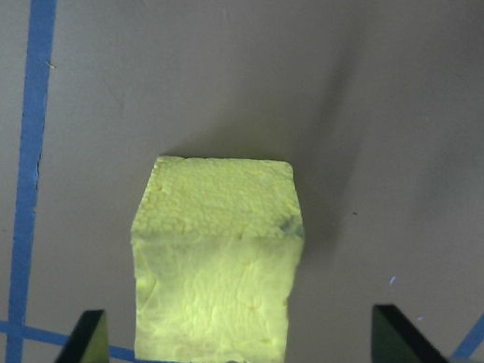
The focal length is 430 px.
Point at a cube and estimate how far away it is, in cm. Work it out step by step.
Position in the image: (217, 230)
Opposite edges: (133, 254), (295, 267)
Span in the image = sqrt((295 - 133)**2 + (267 - 254)**2) = 163 px
Physical span ~ 5.4 cm
Distance = focal length * physical span / span in the image = 430 * 5.4 / 163 = 14.2 cm
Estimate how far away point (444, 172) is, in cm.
18.8
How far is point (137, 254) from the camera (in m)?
0.14
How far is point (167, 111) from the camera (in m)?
0.18
